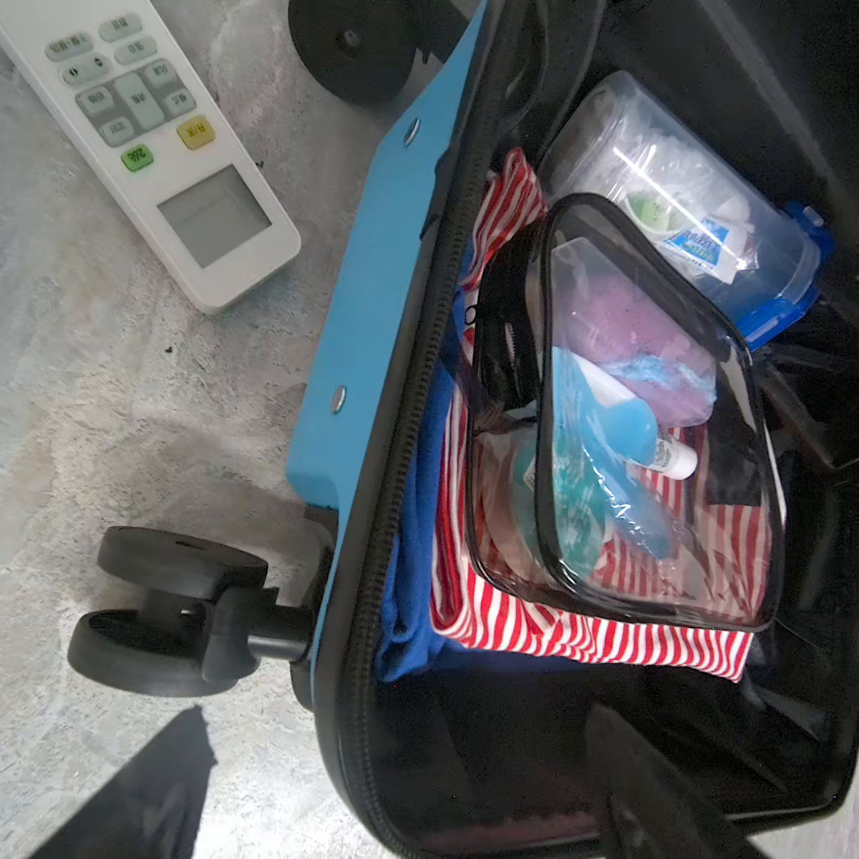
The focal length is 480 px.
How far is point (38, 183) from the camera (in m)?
0.178
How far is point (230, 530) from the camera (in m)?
0.209
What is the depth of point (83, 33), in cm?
17.1
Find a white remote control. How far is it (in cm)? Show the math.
Position in the image: (151, 142)
Edge pixels: (87, 161), (199, 79)
Apparent span = √((199 - 87)² + (161 - 79)²) = 139 px
Physical span ≈ 5.4 cm
Distance from the camera = focal length × physical span / apparent span = 480 × 5.4 / 139 = 18.6 cm
